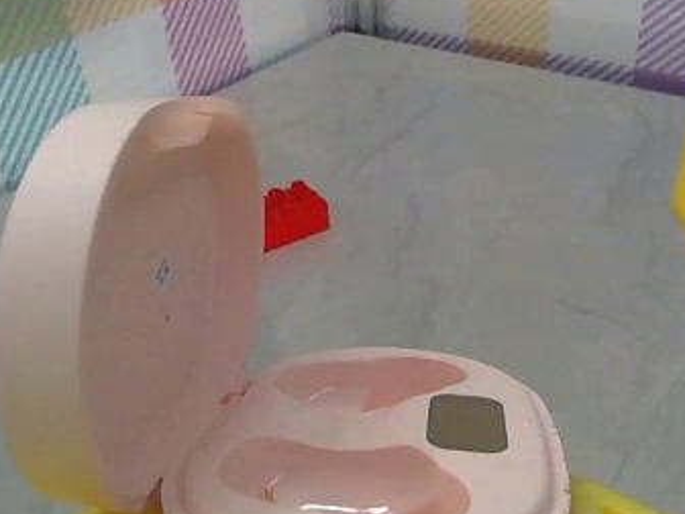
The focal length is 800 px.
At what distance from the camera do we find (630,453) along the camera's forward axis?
1.089ft

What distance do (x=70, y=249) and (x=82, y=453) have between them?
0.054 ft

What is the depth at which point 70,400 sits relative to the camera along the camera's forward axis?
0.201 ft

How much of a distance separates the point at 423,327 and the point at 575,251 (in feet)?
0.364

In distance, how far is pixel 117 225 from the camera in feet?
0.233

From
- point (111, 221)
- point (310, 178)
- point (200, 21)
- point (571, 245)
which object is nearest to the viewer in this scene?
point (111, 221)

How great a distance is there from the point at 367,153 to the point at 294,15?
28.2 cm

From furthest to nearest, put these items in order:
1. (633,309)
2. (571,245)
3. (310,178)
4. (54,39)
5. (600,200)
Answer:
1. (54,39)
2. (310,178)
3. (600,200)
4. (571,245)
5. (633,309)

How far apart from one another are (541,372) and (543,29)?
47.7 cm

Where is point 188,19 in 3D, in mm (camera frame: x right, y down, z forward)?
(-132, -205, 686)

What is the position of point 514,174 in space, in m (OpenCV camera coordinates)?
(0.117, -0.056, 0.537)

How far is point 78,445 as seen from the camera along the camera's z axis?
6.3 cm

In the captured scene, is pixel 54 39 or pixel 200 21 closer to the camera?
pixel 54 39

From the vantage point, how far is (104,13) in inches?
24.34

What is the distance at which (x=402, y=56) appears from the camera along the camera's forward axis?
2.421ft

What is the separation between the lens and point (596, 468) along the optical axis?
32.7 cm

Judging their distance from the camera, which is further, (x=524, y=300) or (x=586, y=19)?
(x=586, y=19)

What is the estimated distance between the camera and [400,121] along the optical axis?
2.034ft

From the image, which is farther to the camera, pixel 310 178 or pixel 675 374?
pixel 310 178

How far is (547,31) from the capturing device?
0.755m

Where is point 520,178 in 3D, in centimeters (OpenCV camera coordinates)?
(12.0, -5.3, 53.1)

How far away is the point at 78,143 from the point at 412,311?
363mm

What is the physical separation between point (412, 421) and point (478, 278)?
0.366 m
